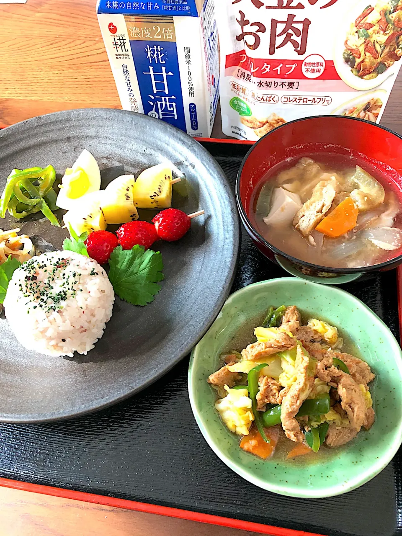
> Quick one: depth of the green pepper slice at (253, 396)? Give it in inches.
14.9
> Quick one: depth of the strawberry at (137, 235)? Give it in inches.
17.6
> Quick one: depth of the soy meat stir fry at (293, 387)? Give it in inches.
14.4
> Quick one: depth of the carrot slice in soup at (340, 219)? Give it in inches.
16.2
> Quick one: depth of the surface at (145, 212)? Give it in inches.
18.9
